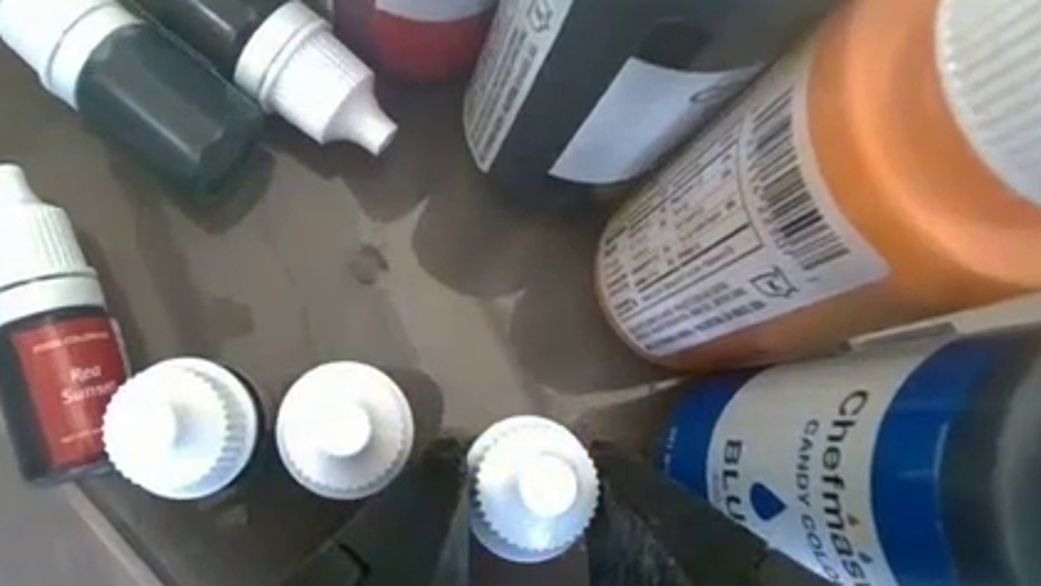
Suppose a tracker confused the two and placed the dark bottle at <48, 327> at the white cap at <300, 72>'s location. In the image, is its error toward the left or right?
Right

Would a hand coming straight in from the right edge of the frame pass the white cap at <300, 72>'s horizontal position before reaching the dark bottle at <48, 327>'s?
Yes

If you cropped rows off the bottom of the photo one at a time, which of the white cap at <300, 72> or the dark bottle at <48, 327> would disappear first?
The dark bottle

